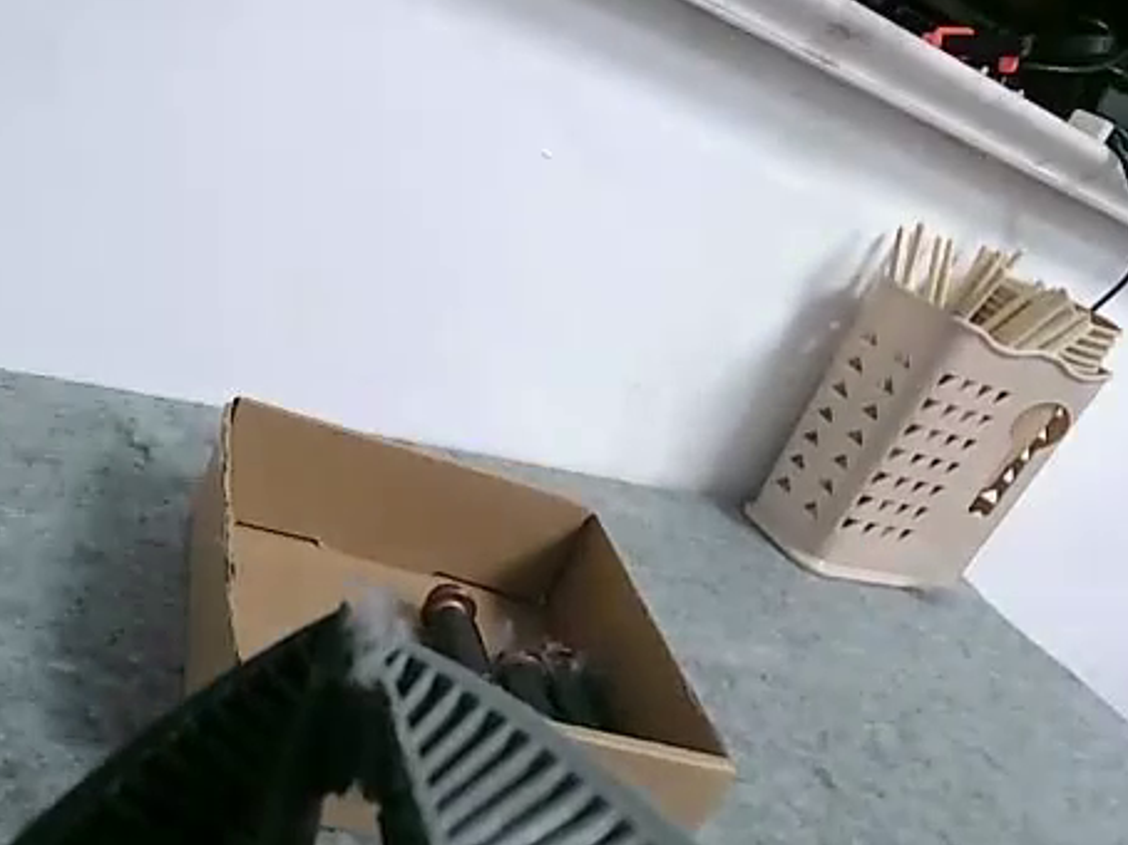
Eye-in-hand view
**The slatted wooden holder seen at (x=920, y=431) vs the box seen at (x=262, y=582), which is nearer the lens?**
The box is closest.

**check: width of the slatted wooden holder seen at (x=920, y=431) < 2 in? (yes/no)**
No.

